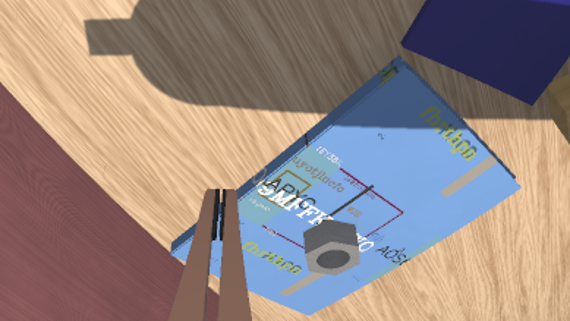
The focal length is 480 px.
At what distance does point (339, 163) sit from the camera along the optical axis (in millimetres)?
302

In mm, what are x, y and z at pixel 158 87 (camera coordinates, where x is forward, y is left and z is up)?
(269, 74, 43)

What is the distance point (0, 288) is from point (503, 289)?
1.725 feet

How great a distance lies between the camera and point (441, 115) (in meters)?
0.279

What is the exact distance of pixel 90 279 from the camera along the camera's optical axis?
0.556 meters

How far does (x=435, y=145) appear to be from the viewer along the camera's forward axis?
0.970ft

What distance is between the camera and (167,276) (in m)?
0.723

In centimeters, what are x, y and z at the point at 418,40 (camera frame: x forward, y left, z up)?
(25.0, -7.4, 6.5)

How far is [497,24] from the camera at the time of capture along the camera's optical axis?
24.4 cm

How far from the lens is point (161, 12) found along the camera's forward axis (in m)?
0.236

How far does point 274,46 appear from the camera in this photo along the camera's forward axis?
0.837 ft

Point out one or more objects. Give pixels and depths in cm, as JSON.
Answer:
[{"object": "book", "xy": [367, 183], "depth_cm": 31.6}, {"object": "nut", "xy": [328, 239], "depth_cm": 32.6}]
